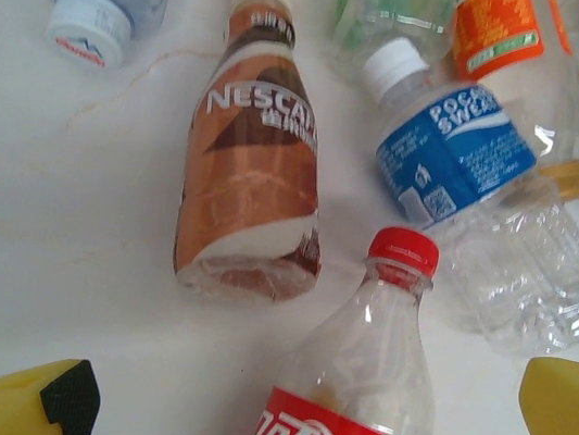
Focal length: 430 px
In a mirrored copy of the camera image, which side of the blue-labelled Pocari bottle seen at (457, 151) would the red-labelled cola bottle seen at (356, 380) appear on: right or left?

right

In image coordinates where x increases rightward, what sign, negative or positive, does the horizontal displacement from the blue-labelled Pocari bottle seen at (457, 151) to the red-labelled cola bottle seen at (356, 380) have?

negative

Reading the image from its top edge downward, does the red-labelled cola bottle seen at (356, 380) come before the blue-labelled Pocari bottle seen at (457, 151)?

no

